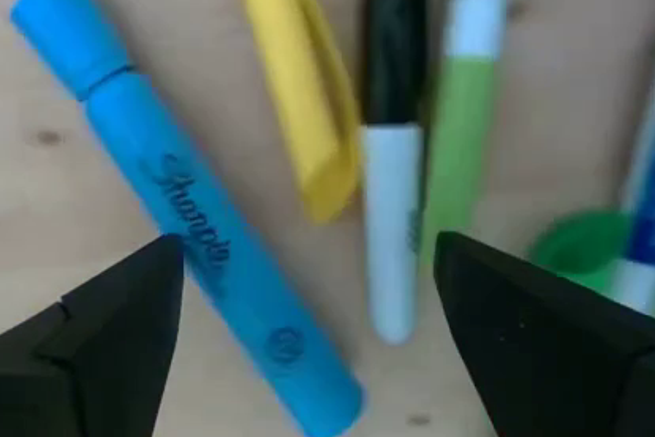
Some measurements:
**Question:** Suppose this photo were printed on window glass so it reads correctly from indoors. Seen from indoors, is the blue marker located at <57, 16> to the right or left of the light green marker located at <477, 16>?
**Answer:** left

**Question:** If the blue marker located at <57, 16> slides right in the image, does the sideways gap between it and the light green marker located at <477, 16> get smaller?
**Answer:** yes

